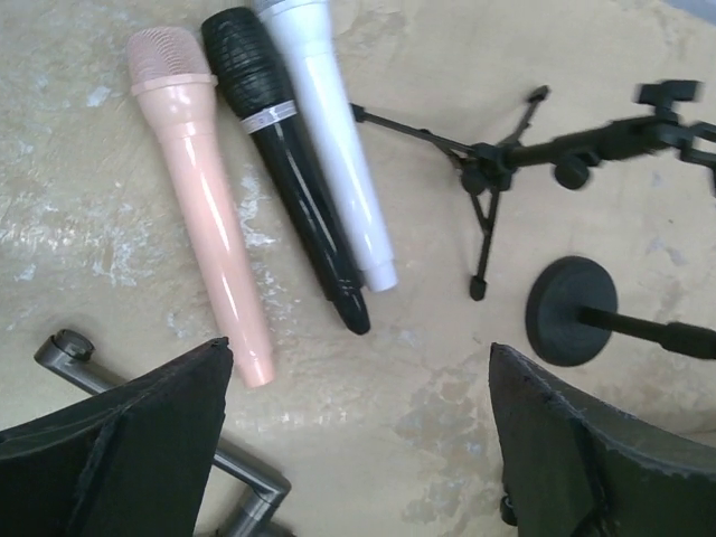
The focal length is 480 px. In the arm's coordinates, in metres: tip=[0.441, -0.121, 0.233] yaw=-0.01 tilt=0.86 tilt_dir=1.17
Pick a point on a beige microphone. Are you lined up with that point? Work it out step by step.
Beige microphone: pixel (172, 81)
Spot straight below the gripper: (254, 288)
Error right in the image ≈ -0.050 m
Error up in the image ≈ 0.124 m
Image right, in the arm's axes = (cos(yaw), sin(yaw)) = (cos(-0.01), sin(-0.01)) = (1.000, -0.010)
Image up, in the arm's axes = (-sin(yaw), cos(yaw)) = (0.010, 1.000)
Move = error right * image right + error up * image up = -0.050 * (1.000, -0.010) + 0.124 * (0.010, 1.000) = (-0.049, 0.124) m
Goal = tip + move = (0.441, -0.121) + (-0.049, 0.124) = (0.392, 0.003) m
Distance to move = sqrt((-0.049)^2 + 0.124^2) = 0.133 m
Lined up (within 0.02 m)? 0.133 >= 0.02, so no
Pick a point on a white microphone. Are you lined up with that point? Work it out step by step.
White microphone: pixel (328, 114)
Spot straight below the gripper: (254, 288)
Error right in the image ≈ 0.047 m
Error up in the image ≈ 0.118 m
Image right, in the arm's axes = (cos(yaw), sin(yaw)) = (cos(-0.01), sin(-0.01)) = (1.000, -0.010)
Image up, in the arm's axes = (-sin(yaw), cos(yaw)) = (0.010, 1.000)
Move = error right * image right + error up * image up = 0.047 * (1.000, -0.010) + 0.118 * (0.010, 1.000) = (0.048, 0.118) m
Goal = tip + move = (0.441, -0.121) + (0.048, 0.118) = (0.489, -0.003) m
Distance to move = sqrt(0.048^2 + 0.118^2) = 0.127 m
Lined up (within 0.02 m)? 0.127 >= 0.02, so no
